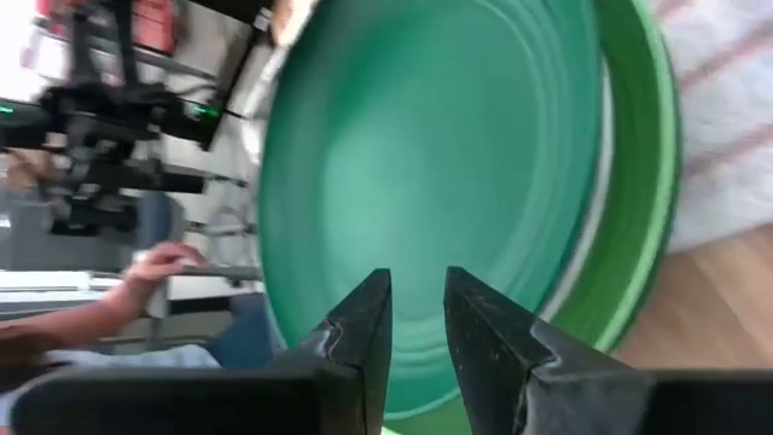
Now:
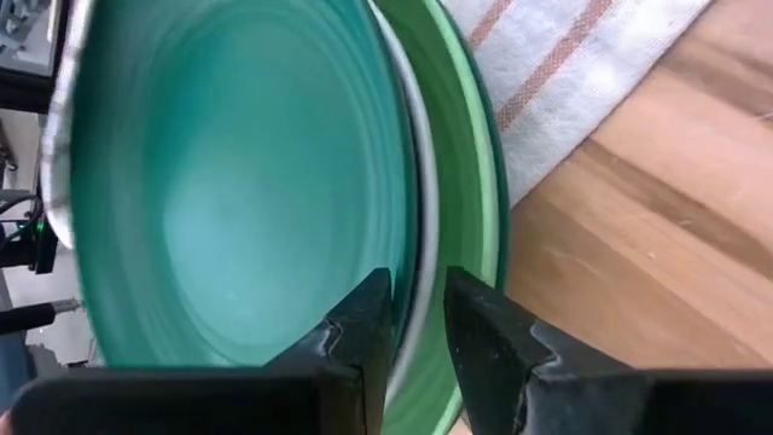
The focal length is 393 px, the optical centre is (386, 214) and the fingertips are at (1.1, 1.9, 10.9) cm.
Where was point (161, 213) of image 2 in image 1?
[327, 154]
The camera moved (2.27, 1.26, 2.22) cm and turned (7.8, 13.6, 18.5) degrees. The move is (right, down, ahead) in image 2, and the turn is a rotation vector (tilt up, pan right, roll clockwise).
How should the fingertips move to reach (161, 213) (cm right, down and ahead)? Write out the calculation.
In image 1: (327, 154)
Lens distortion: small
With the camera's turn undone = (327, 154) rotated by (-7.8, -13.6, -18.5) degrees = (220, 244)
Disparity in x = 220 − 161 = 59 px
Pixels from centre = 220 − 386 = -166 px
Depth = (focal length × move right − pixels from centre × move ahead) ÷ disparity = (393 × 2.27 − (-166) × 2.22) ÷ 59 = (892.11 − (-368.52)) ÷ 59 = 1260.63 ÷ 59 = 21.4 cm
Right of the camera ≈ -12.4 cm
Down from the camera ≈ -0.1 cm
Offset = (right, down, depth) − fingertips = (-12.4, -0.1, 21.4) − (1.1, 1.9, 10.9) = (-13.5, -2.0, 10.5) cm
If I closed now, would that point be between the fingertips? no
